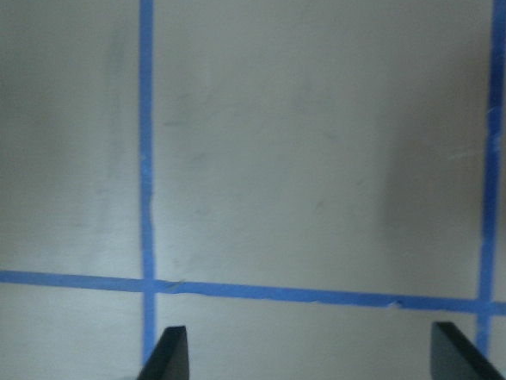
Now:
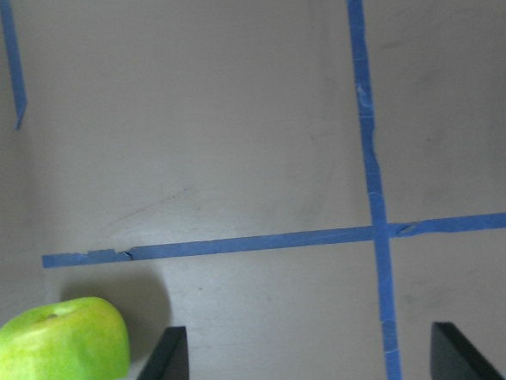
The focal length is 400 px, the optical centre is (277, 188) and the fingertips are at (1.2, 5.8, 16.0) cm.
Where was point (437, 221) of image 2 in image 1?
[198, 284]
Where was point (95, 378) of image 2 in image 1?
out of view
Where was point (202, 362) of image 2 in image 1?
out of view
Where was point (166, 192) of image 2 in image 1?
out of view
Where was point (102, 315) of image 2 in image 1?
out of view
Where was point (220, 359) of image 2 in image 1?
out of view
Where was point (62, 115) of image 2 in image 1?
out of view
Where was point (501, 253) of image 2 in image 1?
[249, 321]
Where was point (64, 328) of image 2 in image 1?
out of view
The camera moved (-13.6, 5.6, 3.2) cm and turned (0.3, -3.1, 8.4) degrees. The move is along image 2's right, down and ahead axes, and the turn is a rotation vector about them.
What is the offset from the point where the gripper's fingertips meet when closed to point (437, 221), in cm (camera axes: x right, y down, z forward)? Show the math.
Same point in image 1: (198, 284)
Lens distortion: small
Corrected for the turn = (198, 284) rotated by (-0.3, 3.1, -8.4) degrees = (235, 294)
Shift in x = 235 - 437 = -202 px
Pixels from centre = 235 - 277 = -42 px
Depth = (focal length * move right - pixels from centre * move ahead) / shift = (400 * (-13.6) - (-42) * 3.2) / (-202) = (-5440 - (-134.4)) / (-202) = -5305.6 / (-202) = 26.3 cm
Right of the camera = (x - centre x) * depth / focal length = (437 - 277) * 26.3 / 400 = 10.5 cm
Down from the camera = (y - centre y) * depth / focal length = (221 - 188) * 26.3 / 400 = 2.2 cm
Offset = (right, down, depth) - fingertips = (10.5, 2.2, 26.3) - (1.2, 5.8, 16.0) = (9.3, -3.6, 10.3) cm
Between the fingers? no
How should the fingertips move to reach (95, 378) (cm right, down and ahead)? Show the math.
Same point in image 1: out of view, so can't triangulate
Depth ≈ 24.0 cm
Right of the camera = (x - centre x) * depth / focal length = (95 - 277) * 24.0 / 400 = -10.9 cm
Down from the camera = (y - centre y) * depth / focal length = (378 - 188) * 24.0 / 400 = 11.4 cm
Offset = (right, down, depth) - fingertips = (-10.9, 11.4, 24.0) - (1.2, 5.8, 16.0) = (-12.1, 5.6, 8.0) cm
Between the fingers? no
